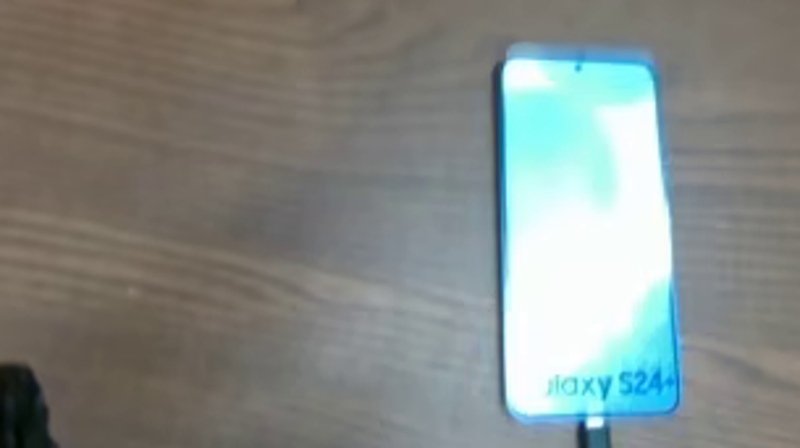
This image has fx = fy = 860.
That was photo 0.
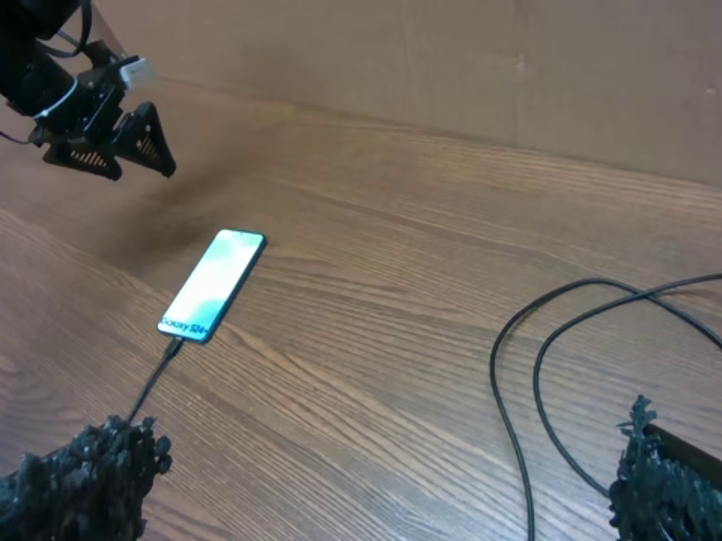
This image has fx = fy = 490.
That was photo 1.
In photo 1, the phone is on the left.
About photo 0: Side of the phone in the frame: right.
